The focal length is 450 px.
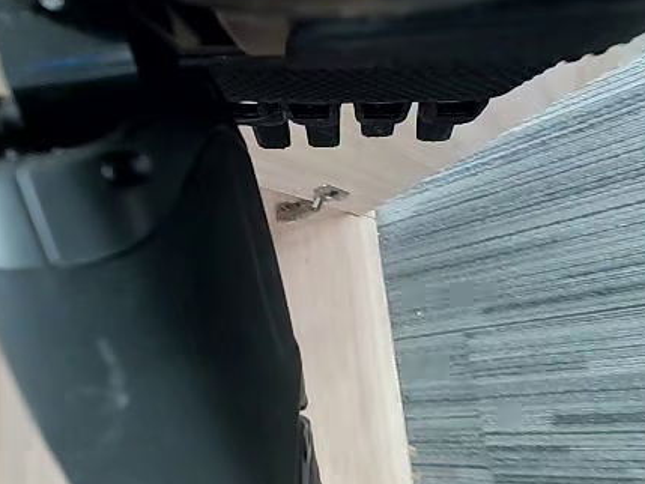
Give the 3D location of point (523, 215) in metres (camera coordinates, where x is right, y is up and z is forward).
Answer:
(0.275, 0.037, 0.600)

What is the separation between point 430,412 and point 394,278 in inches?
8.19

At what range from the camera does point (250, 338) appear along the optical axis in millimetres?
67

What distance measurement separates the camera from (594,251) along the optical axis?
53.9cm

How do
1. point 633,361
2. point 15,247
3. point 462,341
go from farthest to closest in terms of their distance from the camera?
point 462,341 → point 633,361 → point 15,247

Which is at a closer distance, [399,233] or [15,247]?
[15,247]

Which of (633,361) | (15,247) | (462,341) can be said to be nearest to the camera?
(15,247)

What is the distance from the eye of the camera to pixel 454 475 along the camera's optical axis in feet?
2.069

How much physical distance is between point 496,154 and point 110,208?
0.654 m

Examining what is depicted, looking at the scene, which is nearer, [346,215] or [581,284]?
[581,284]

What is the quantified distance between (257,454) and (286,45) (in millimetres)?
59

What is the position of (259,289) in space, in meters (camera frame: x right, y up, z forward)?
(-0.009, -0.007, 0.069)

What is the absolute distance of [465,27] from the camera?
5.4 cm

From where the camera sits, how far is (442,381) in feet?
2.149

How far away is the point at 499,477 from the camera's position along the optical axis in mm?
589

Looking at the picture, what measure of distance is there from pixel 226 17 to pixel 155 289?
3.3 cm

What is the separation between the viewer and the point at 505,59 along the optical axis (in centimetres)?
6.4

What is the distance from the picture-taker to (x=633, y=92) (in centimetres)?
52.5

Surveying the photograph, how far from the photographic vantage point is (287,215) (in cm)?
66.4

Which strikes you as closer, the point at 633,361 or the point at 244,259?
the point at 244,259

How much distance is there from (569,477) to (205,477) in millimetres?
621

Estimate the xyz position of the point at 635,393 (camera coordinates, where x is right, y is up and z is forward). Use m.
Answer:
(0.361, -0.175, 0.498)

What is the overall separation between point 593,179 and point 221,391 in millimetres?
608
